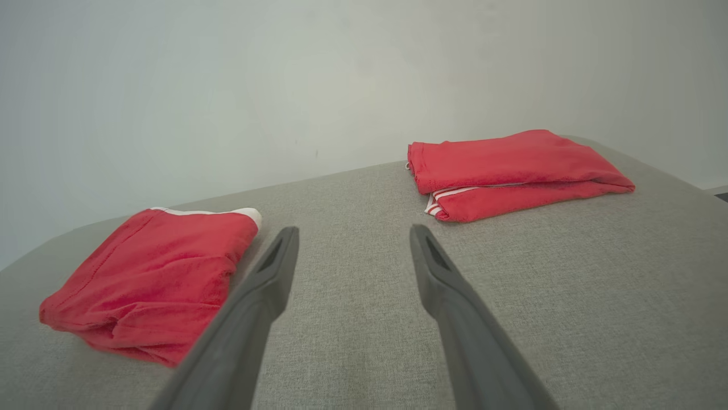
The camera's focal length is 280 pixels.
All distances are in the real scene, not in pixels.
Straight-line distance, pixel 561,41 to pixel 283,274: 69.9 cm.
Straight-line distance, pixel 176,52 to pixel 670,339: 77.9 cm.
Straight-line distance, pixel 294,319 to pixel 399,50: 53.2 cm.
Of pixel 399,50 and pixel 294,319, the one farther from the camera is pixel 399,50.
